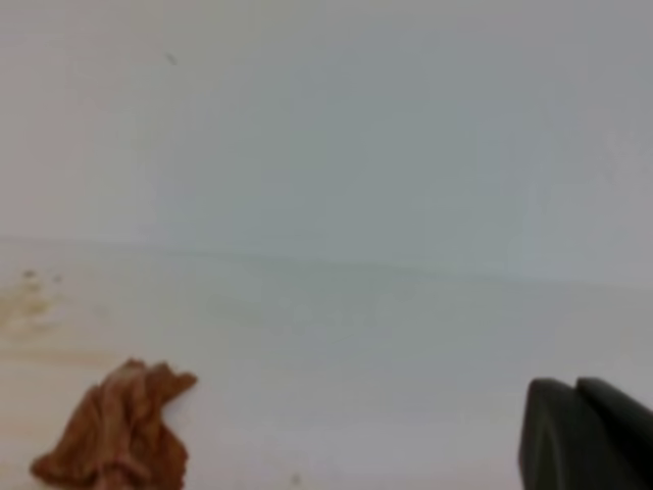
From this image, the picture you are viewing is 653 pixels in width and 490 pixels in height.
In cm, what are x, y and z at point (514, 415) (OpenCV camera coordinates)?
(13.5, 10.3, 42.2)

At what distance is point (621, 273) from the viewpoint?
55.4cm

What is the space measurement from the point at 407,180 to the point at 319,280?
119mm

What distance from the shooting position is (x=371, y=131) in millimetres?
530

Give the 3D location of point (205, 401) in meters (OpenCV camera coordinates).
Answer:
(-0.074, 0.093, 0.419)

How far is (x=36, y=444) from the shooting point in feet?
1.242

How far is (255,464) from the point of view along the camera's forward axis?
0.370 metres

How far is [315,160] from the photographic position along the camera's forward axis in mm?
557

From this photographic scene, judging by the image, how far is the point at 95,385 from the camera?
16.93 inches

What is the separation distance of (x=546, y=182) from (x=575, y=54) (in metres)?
0.106

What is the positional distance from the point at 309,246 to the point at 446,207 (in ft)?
0.438

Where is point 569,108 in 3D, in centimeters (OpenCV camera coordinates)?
(20.1, -12.2, 49.4)

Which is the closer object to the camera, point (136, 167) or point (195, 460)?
point (195, 460)

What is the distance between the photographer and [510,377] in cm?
45.8

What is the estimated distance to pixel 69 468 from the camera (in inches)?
14.05

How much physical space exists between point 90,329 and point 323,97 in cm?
26.7

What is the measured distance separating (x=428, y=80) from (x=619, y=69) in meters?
0.142

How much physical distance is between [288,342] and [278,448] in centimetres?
11.3

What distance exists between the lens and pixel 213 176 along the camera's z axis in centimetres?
58.5

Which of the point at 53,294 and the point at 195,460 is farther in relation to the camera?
the point at 53,294

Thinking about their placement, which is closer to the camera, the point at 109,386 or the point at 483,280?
the point at 109,386
